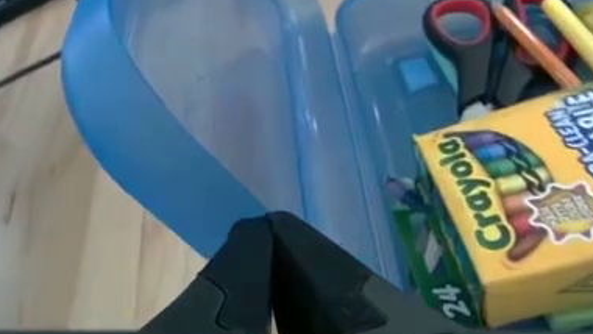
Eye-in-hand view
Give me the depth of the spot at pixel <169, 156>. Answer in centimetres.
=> 10.0 centimetres
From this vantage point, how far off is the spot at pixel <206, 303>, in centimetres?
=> 6.5 centimetres
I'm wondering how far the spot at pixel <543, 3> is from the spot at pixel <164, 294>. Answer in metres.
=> 0.233 metres
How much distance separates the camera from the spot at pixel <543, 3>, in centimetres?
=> 24.3 centimetres
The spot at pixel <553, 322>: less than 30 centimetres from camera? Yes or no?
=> yes
